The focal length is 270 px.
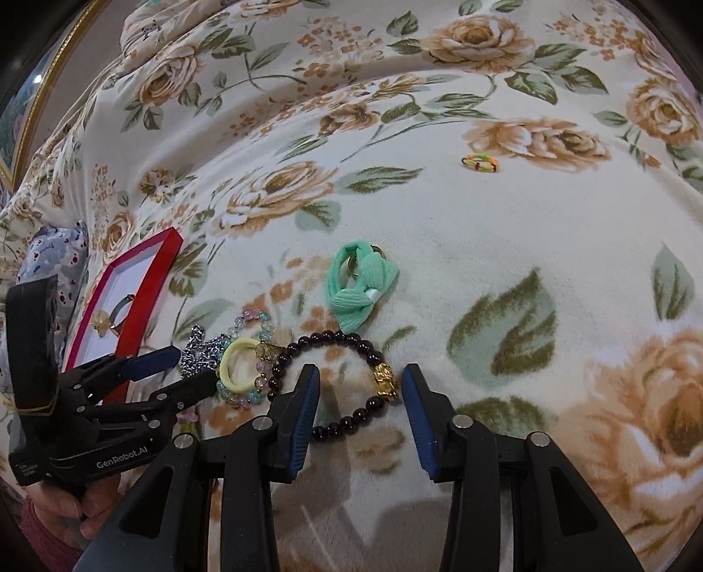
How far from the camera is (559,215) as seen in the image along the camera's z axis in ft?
0.430

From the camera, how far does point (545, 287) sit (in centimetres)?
11.3

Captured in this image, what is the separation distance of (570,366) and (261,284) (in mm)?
197

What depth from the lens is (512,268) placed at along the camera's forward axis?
126mm

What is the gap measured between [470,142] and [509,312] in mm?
177

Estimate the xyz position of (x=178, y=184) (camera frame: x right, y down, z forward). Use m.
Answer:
(-0.373, -0.246, 0.436)

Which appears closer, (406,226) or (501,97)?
(406,226)

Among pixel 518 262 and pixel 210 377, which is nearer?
pixel 518 262

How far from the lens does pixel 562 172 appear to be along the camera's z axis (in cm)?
14.9

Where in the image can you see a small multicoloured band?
(480,162)

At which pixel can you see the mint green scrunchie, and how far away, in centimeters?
[358, 286], 14.4 centimeters

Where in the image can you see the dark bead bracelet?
(334, 383)

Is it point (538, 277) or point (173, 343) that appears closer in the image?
point (538, 277)

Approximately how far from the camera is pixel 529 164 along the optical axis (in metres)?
0.164

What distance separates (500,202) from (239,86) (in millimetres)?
477

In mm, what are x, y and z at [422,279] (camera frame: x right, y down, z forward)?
(35, -12, 144)

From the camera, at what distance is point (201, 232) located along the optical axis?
29.1cm

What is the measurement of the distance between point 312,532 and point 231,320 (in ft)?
0.494

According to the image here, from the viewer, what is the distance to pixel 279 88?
342 mm

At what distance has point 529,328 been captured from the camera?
10.7 cm
